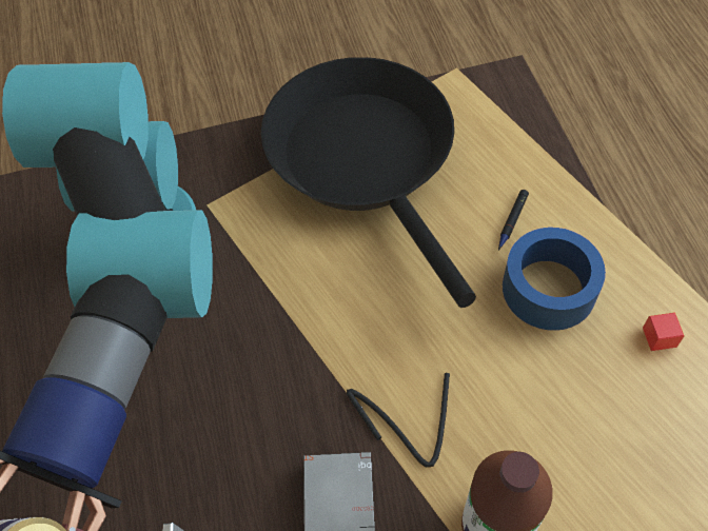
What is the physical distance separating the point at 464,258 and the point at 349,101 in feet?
0.926

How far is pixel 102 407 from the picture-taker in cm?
64.5

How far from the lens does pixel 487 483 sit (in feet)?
2.304

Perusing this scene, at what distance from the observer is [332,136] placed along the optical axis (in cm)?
108.1

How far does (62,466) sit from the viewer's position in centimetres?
61.7

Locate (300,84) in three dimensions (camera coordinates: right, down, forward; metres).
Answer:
(-0.069, -0.236, 1.089)

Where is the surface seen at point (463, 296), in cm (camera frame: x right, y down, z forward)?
(11.4, 3.2, 87.0)

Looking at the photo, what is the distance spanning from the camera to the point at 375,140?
107.5 cm

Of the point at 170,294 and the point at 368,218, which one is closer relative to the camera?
the point at 170,294

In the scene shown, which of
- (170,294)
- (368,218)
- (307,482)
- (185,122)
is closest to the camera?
(170,294)

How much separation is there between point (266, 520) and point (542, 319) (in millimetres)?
361

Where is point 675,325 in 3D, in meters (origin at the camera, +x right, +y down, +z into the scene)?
(0.345, 0.064, 0.894)

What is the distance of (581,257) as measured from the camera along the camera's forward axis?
0.935 m

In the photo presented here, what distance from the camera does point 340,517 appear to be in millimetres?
799

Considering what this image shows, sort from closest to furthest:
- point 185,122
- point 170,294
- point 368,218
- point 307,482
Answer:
point 170,294 < point 307,482 < point 368,218 < point 185,122

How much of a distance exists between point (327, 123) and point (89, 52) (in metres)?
1.541

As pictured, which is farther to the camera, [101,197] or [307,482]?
[307,482]

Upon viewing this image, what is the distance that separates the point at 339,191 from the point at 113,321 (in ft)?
1.391

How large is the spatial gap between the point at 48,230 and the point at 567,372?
2.088ft

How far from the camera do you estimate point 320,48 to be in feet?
7.754

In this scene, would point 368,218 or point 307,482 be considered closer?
point 307,482

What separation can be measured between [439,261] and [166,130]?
0.326 meters

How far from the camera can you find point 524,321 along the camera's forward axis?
3.066ft
